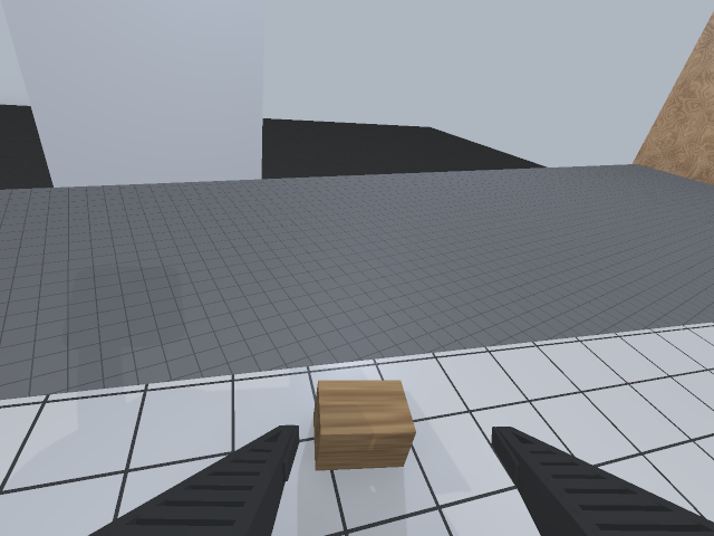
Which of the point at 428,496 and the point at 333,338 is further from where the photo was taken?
the point at 333,338

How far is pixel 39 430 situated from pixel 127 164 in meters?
1.228

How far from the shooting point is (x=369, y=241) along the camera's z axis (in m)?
0.306

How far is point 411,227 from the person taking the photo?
347 mm

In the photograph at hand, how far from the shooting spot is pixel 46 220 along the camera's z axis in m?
0.257

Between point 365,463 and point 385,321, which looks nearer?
point 365,463

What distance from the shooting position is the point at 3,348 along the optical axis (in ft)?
0.522

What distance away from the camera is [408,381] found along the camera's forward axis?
0.177m

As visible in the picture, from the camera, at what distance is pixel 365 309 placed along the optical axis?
22.3 centimetres

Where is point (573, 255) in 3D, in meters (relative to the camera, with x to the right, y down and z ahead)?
(0.209, -0.012, 0.349)

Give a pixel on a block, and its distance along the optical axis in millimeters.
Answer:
(362, 424), 128 millimeters

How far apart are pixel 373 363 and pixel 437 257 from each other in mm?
143

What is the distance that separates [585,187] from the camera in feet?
2.007

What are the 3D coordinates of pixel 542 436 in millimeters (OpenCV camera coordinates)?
(83, 75, 161)

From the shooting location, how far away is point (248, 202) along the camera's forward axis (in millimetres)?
339

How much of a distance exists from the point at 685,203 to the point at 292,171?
2461mm

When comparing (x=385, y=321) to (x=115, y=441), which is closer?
(x=115, y=441)

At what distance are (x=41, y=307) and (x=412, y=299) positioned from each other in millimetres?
205
